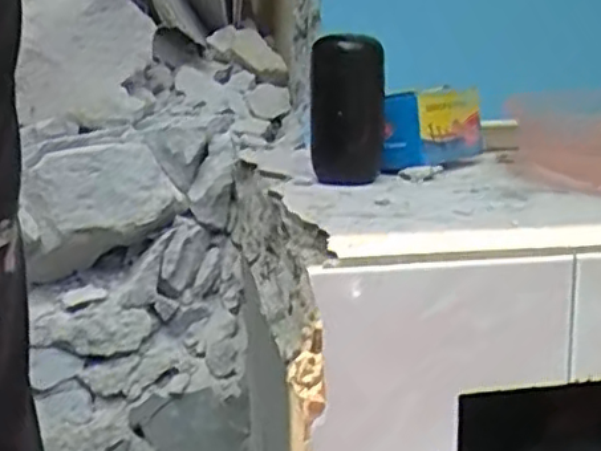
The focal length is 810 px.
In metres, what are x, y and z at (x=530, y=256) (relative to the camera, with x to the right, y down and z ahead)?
(0.142, 0.019, 0.496)

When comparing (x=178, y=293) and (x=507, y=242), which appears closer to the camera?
(x=507, y=242)

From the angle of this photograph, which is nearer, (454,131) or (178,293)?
(454,131)

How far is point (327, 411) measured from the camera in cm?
49.1

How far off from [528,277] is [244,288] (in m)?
0.547

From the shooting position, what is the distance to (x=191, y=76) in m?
1.161

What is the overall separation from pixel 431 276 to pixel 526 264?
0.195 feet

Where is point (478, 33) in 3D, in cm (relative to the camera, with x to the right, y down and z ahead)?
(23.1, -24.9, 104.3)

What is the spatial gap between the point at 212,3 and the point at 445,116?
0.534 meters

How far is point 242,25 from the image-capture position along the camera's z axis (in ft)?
3.928

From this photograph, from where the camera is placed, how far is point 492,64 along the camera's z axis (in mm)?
983

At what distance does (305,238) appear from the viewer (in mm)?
582

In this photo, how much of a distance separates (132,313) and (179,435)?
16.2 cm

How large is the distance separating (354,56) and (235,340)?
0.432m

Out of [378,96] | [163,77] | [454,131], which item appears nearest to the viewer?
[378,96]

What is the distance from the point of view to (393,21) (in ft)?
4.015

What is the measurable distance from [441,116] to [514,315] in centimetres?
33.1

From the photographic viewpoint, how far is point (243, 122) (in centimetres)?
104.2

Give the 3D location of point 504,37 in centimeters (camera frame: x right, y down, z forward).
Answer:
(25.3, -23.3, 99.3)

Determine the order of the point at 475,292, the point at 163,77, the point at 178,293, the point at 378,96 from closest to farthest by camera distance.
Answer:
the point at 475,292, the point at 378,96, the point at 178,293, the point at 163,77

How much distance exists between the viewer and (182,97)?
1122 mm

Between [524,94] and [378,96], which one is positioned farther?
[524,94]

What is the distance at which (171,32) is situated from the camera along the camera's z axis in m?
1.230
